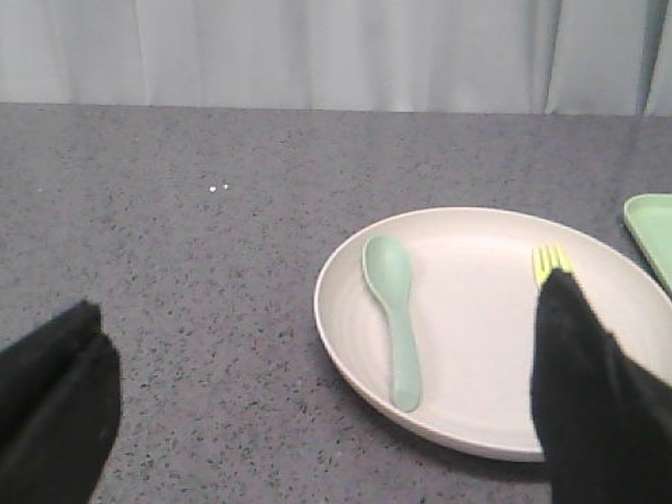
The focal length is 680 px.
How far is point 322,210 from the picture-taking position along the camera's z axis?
0.578 metres

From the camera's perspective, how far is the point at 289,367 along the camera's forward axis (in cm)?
42.9

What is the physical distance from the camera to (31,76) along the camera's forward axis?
742 mm

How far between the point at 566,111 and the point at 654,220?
227 millimetres

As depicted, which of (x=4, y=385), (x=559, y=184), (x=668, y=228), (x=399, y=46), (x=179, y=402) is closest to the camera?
(x=4, y=385)

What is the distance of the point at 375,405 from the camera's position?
1.242 feet

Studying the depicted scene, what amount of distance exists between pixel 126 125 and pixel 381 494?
19.90 inches

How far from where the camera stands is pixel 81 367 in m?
0.090

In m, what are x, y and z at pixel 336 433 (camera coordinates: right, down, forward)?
(0.000, 0.099, 0.387)

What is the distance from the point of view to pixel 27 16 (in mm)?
702

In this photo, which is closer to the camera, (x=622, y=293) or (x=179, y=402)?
(x=179, y=402)

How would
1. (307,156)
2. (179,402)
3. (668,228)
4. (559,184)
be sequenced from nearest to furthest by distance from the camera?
1. (179,402)
2. (668,228)
3. (559,184)
4. (307,156)

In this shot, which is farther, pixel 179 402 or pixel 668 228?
pixel 668 228

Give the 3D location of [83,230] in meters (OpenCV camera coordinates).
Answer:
(-0.201, -0.018, 0.551)

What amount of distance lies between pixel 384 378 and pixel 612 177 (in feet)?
1.128

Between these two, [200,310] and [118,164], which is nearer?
[200,310]

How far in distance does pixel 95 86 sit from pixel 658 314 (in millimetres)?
601

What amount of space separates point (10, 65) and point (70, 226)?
0.288 metres

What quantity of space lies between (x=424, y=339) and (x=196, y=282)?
0.553 ft

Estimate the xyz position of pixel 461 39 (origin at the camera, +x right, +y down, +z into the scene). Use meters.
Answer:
(0.131, -0.222, 0.706)

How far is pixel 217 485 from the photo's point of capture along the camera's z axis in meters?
0.359

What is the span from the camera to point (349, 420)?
0.394m

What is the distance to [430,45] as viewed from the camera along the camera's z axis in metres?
0.711
